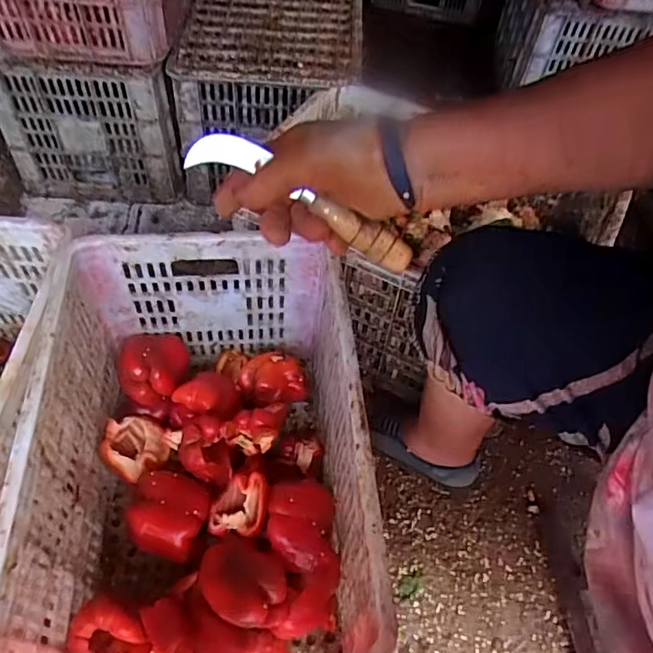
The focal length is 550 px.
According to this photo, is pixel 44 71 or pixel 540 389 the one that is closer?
pixel 540 389

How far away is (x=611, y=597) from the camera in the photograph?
394 millimetres

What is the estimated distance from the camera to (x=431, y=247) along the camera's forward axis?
859 mm

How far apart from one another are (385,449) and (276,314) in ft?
0.86

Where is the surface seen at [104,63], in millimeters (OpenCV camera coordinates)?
(-386, -456, 956)

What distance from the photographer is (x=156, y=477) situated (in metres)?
0.72

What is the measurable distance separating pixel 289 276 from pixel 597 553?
50.6 cm

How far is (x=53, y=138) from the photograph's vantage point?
1.06 metres

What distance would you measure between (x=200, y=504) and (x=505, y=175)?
0.55 meters

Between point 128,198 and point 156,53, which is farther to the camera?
point 128,198

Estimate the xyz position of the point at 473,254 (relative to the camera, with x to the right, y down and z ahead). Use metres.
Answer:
(0.126, -0.062, 0.486)

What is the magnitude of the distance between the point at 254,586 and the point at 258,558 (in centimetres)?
4.5

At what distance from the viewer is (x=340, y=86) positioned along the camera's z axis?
0.96 meters

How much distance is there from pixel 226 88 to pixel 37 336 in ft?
1.90

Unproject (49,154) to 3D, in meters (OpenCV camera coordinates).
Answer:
(-0.557, -0.344, 1.093)

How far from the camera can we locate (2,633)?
0.45 metres

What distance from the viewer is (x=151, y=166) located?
110.8 centimetres

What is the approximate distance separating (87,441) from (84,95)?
0.65 m

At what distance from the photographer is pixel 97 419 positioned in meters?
0.76

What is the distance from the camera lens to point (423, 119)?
0.37m

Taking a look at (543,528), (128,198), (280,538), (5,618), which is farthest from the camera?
(128,198)

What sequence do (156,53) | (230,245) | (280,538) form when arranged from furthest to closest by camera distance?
(156,53)
(230,245)
(280,538)

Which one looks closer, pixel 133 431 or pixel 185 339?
pixel 133 431
